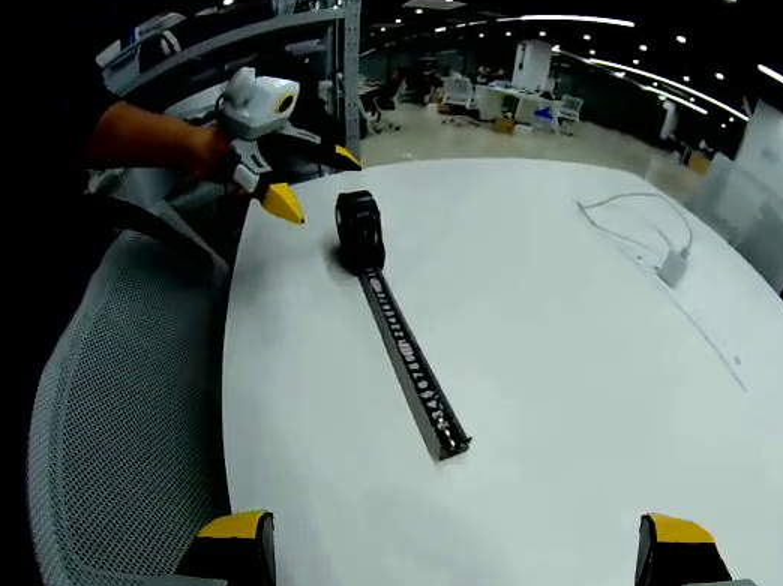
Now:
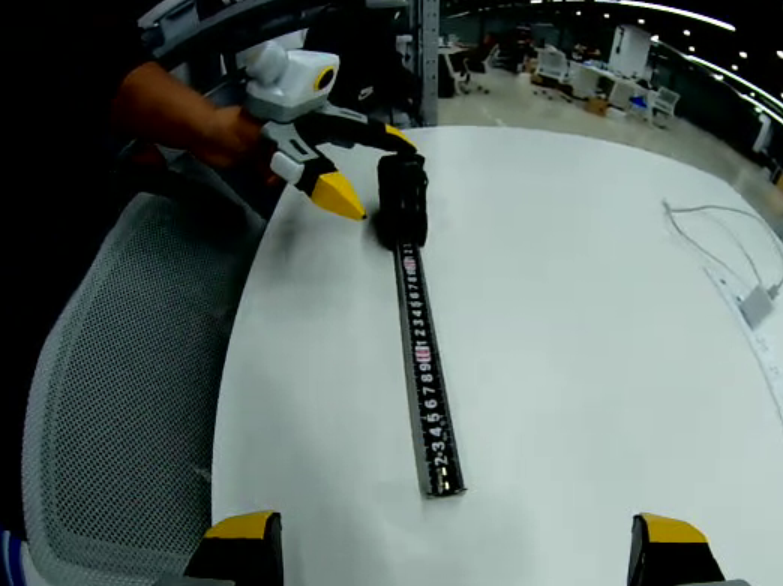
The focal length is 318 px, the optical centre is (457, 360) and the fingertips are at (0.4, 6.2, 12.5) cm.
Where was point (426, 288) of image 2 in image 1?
[395, 300]
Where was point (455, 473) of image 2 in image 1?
[457, 431]
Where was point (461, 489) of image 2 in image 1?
[465, 441]
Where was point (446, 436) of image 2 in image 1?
[442, 406]
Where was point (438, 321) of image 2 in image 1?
[412, 325]
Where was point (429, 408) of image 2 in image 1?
[422, 388]
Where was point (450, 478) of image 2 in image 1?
[454, 436]
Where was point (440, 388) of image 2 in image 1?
[427, 371]
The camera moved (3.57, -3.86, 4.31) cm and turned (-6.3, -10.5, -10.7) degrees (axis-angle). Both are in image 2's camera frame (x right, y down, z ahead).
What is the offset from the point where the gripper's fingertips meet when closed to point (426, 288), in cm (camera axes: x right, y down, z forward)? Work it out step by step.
In image 1: (395, 300)
Lens distortion: small
With the camera's turn undone = (395, 300) rotated by (6.3, 10.5, 10.7) degrees = (468, 259)
Disparity in x = 468 - 426 = 42 px
Pixels from centre = 468 - 457 = 11 px
Depth = (focal length * move right - pixels from centre * move ahead) / disparity = (318 * 3.57 - 11 * 4.31) / 42 = (1135.26 - 47.41) / 42 = 1087.85 / 42 = 25.9 cm
Right of the camera = (x - centre x) * depth / focal length = (426 - 457) * 25.9 / 318 = -2.5 cm
Down from the camera = (y - centre y) * depth / focal length = (288 - 360) * 25.9 / 318 = -5.9 cm
Offset = (right, down, depth) - fingertips = (-2.5, -5.9, 25.9) - (0.4, 6.2, 12.5) = (-2.9, -12.1, 13.4) cm
Between the fingers? no
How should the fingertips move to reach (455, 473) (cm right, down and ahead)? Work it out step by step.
In image 1: (457, 431)
Lens distortion: small
With the camera's turn undone = (457, 431) rotated by (6.3, 10.5, 10.7) degrees = (505, 400)
Disparity in y = 400 - 473 = -73 px
Pixels from centre = 400 - 360 = 40 px
Depth = (focal length * move down - pixels from centre * move ahead) / disparity = (318 * (-3.86) - 40 * 4.31) / (-73) = (-1227.48 - 172.4) / (-73) = -1399.88 / (-73) = 19.2 cm
Right of the camera ~ -0.1 cm
Down from the camera ~ 7.1 cm
Offset = (right, down, depth) - fingertips = (-0.1, 7.1, 19.2) - (0.4, 6.2, 12.5) = (-0.5, 0.9, 6.7) cm
Between the fingers? no
